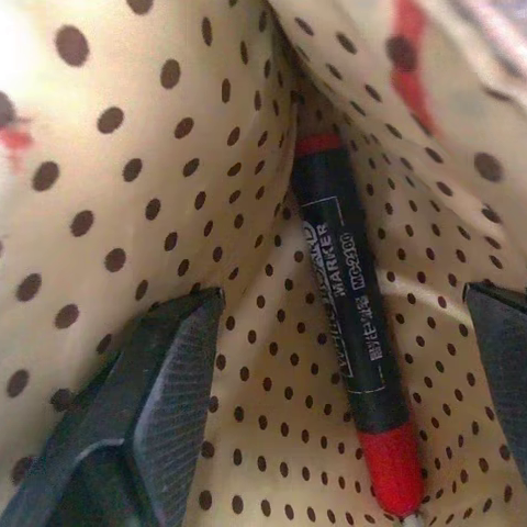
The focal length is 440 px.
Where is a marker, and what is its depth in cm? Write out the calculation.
Position in the image: (333, 214)
Edges: (333, 338), (386, 325)
Span in the image = √((386 - 333)² + (338 - 325)²) = 55 px
Real span ≈ 1.8 cm
Depth = focal length · real span / span in the image = 440 · 1.8 / 55 = 14.4 cm
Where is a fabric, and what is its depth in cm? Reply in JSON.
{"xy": [141, 121], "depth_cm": 6.5}
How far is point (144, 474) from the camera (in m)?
0.06
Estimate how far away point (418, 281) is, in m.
0.14
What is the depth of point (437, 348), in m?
0.14
